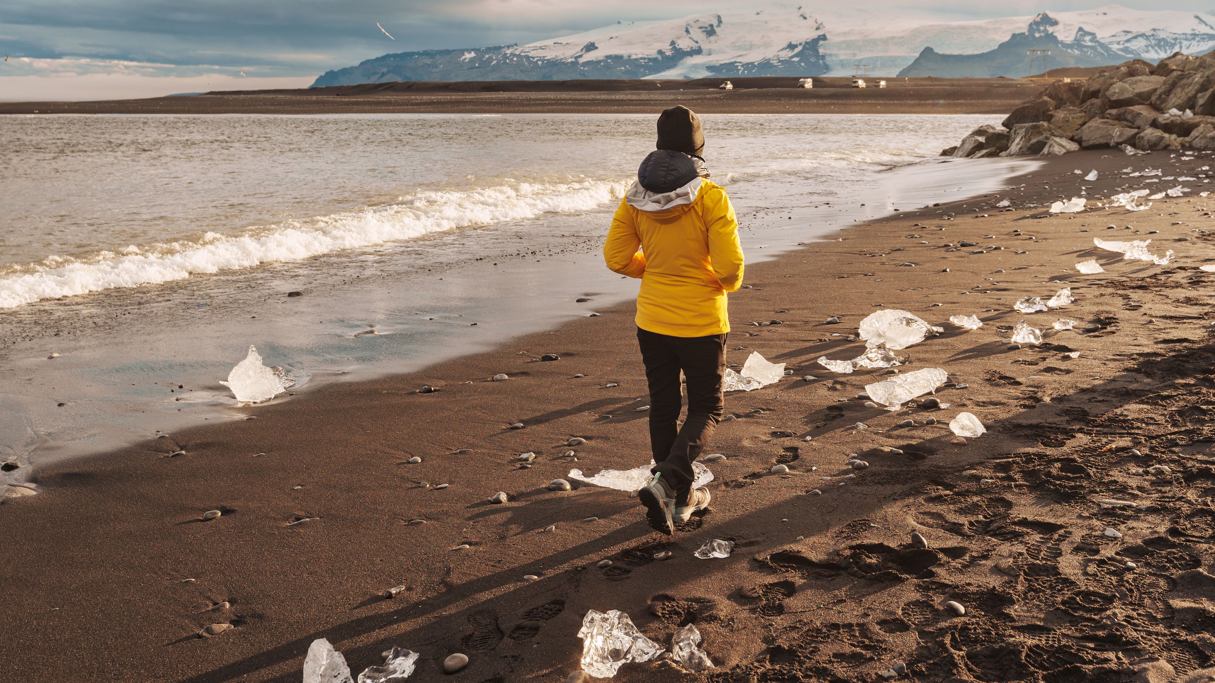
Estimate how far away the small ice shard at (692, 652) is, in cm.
351.4
